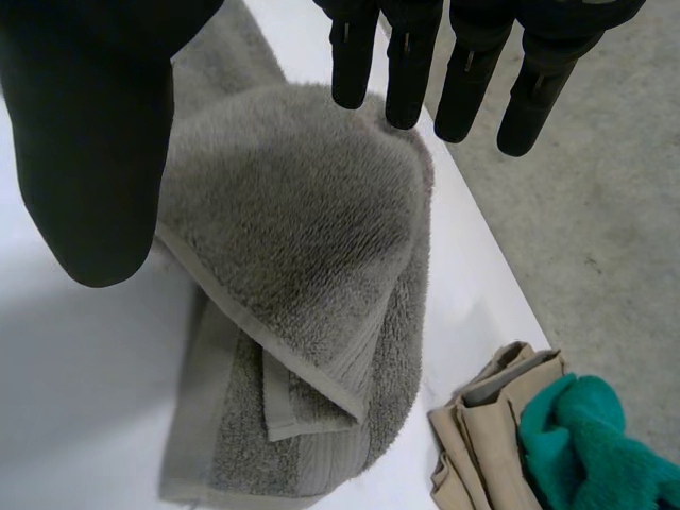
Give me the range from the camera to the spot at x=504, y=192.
65.6 cm.
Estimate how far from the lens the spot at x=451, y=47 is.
66.6 cm.
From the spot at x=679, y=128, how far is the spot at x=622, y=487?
48.9 cm.
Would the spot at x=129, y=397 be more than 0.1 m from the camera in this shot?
Yes.
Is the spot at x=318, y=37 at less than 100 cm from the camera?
Yes.
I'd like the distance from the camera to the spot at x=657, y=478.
23.1 cm.
